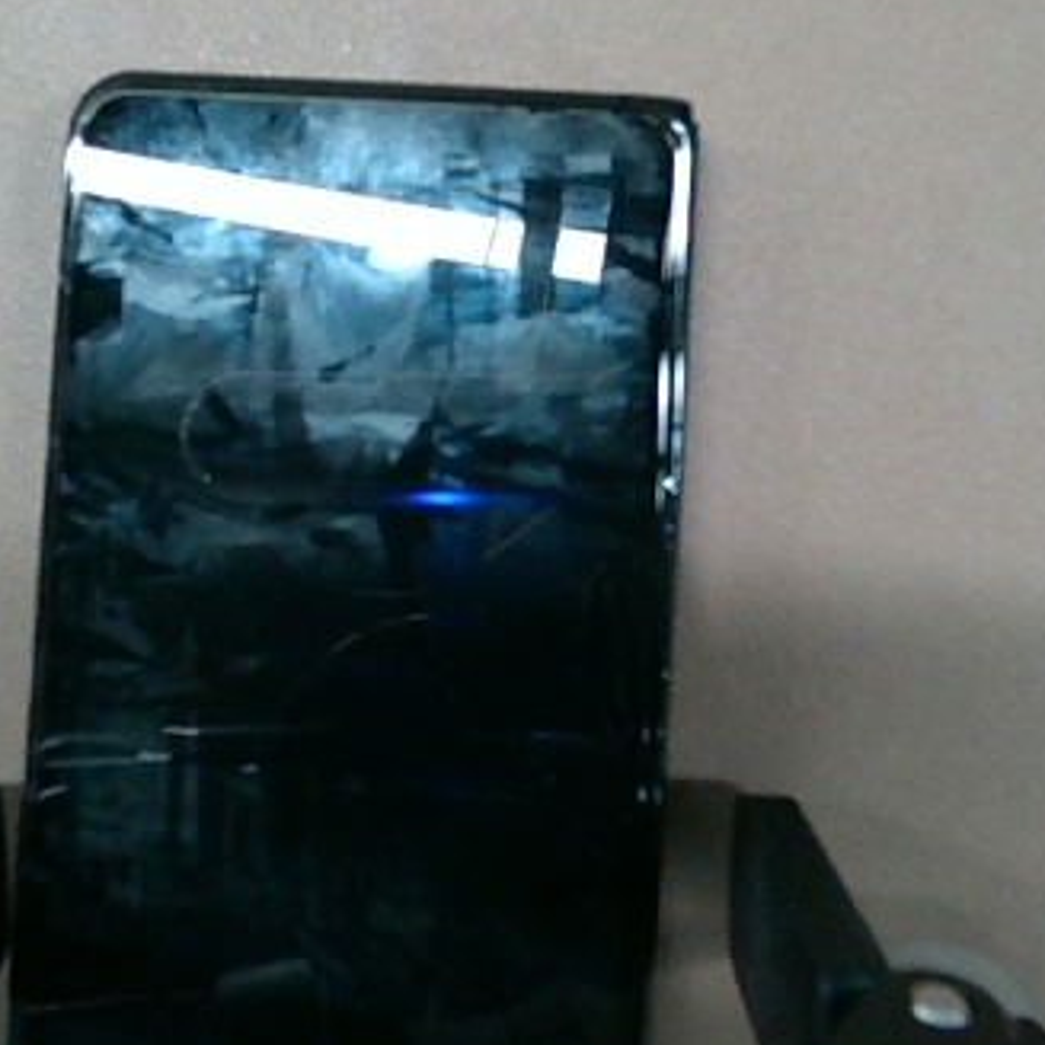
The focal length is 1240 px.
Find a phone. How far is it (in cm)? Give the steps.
Location: (337, 883)
Edges: (38, 600), (670, 634)
Span in pixels = √((670 - 38)² + (634 - 600)²) = 633 px
Actual span ≈ 7.1 cm
Distance = focal length · actual span / span in pixels = 1240 · 7.1 / 633 = 13.9 cm
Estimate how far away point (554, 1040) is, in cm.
13.6
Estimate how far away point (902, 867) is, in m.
0.148
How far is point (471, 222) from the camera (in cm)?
13.9
